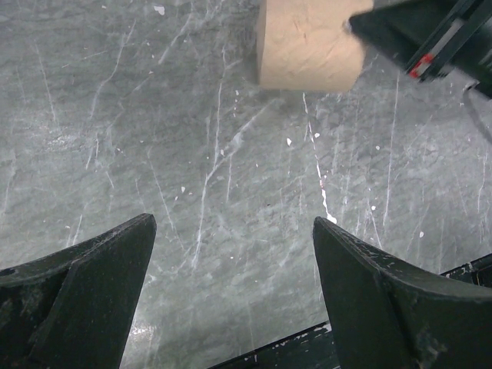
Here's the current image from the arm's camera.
how far is the bare tan roll in front of gripper along the direction its pointing
[cm]
Around 22.1 cm.
how far left-right is the bare tan roll relative to the hand
[cm]
Right 6.1 cm.
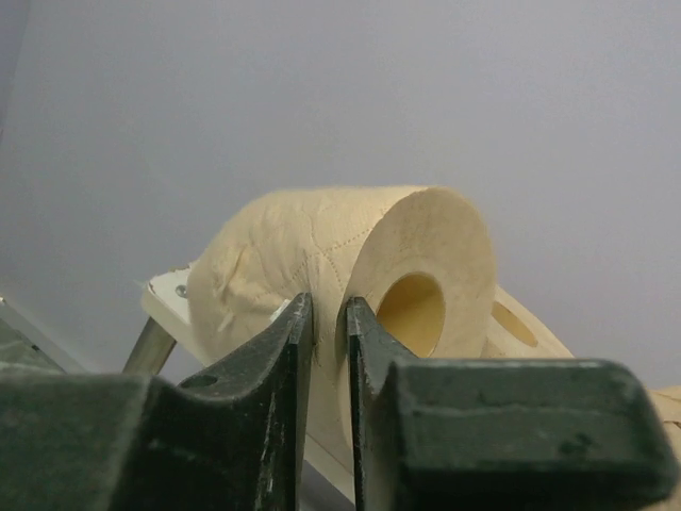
how far is the bare tan paper towel roll at (408, 249) in front of gripper along the direction its pointing
[cm]
Around 2.1 cm.
how far left-right is the bare tan paper towel roll at (408, 249) relative to the hand
[cm]
Right 2.6 cm.
